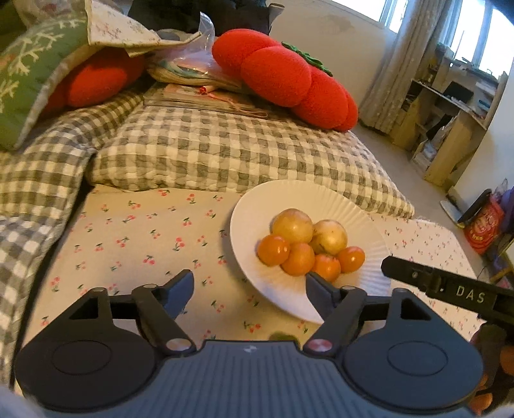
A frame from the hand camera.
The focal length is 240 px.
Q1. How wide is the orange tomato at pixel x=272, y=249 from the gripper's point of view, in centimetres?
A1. about 3.3 centimetres

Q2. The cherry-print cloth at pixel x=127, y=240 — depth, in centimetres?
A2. about 26.6 centimetres

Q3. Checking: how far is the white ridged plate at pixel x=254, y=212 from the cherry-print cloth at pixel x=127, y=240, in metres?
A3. about 0.161 metres

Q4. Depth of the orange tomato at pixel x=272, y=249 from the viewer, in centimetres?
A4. about 24.3 centimetres

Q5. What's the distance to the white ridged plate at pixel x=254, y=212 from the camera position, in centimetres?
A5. about 29.4 centimetres

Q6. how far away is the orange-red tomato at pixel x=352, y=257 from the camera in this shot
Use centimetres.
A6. about 26.6 centimetres

